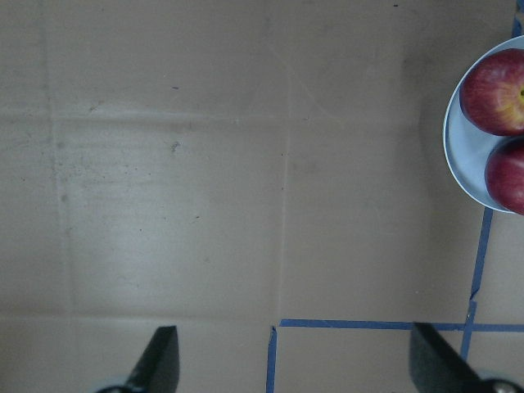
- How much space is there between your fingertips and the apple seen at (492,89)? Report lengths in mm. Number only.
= 300
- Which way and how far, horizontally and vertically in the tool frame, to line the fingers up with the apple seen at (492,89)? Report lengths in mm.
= 190 to the right and 132 up
